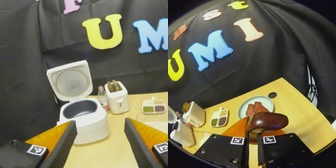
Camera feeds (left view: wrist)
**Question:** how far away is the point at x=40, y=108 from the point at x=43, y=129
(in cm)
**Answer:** 26.9 centimeters.

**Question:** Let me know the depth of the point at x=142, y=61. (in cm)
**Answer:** 82.6 centimeters.

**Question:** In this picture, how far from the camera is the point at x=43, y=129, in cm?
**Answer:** 101.9 centimeters.

